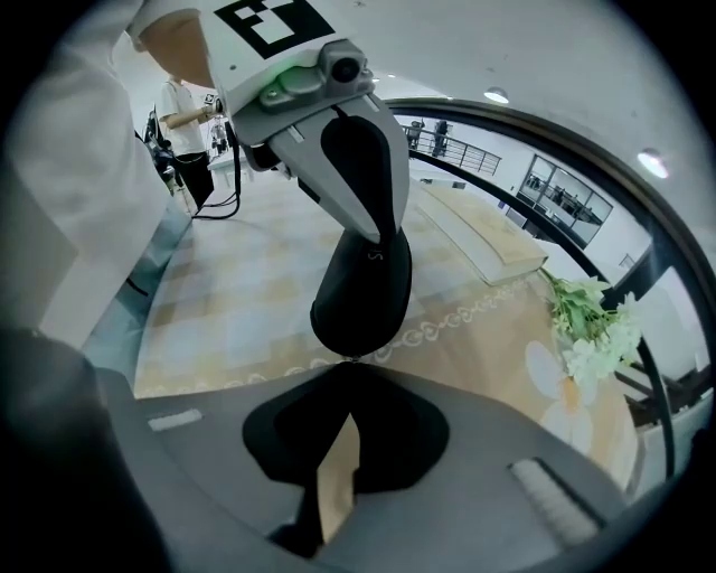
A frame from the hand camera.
### What distance is the spot at pixel [340, 168] from the camera at?
0.096 m

### What distance is the spot at pixel [220, 207] from the camera at?
0.301 m

### What distance is the spot at pixel [385, 163] from the camera at?
0.102 m

### What distance is the spot at pixel [467, 347] from the camera at?
0.134 m

### What distance is the spot at pixel [297, 256] from the camera at?
0.199 m

### What distance is the spot at pixel [412, 155] from the camera at?
0.631 m

